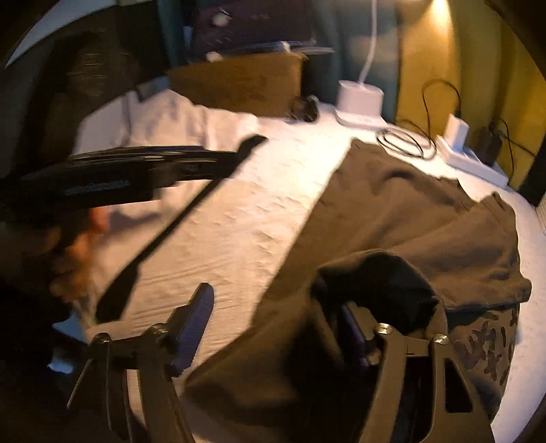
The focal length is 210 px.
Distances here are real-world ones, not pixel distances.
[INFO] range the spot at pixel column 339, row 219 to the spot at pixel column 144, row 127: 0.31 m
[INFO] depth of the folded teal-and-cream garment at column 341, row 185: Can't see any folded teal-and-cream garment
